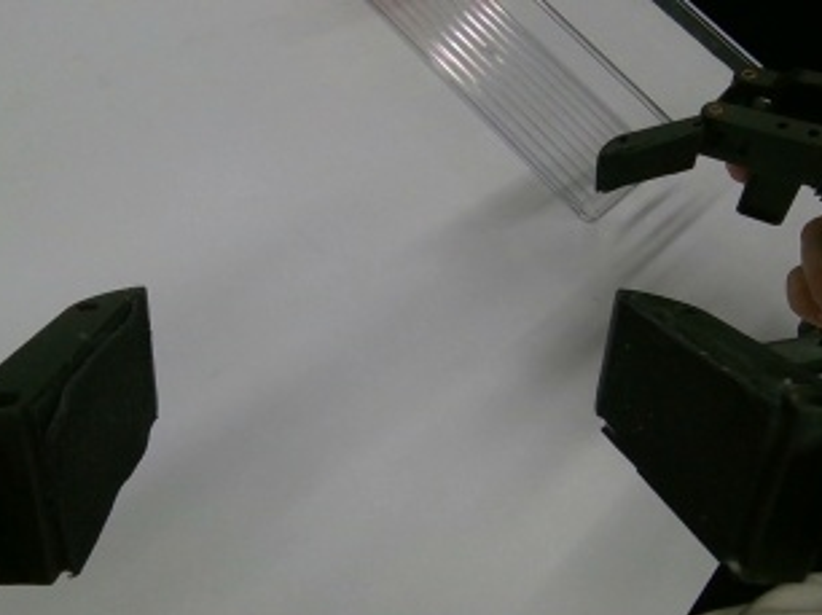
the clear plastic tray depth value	0.38 m
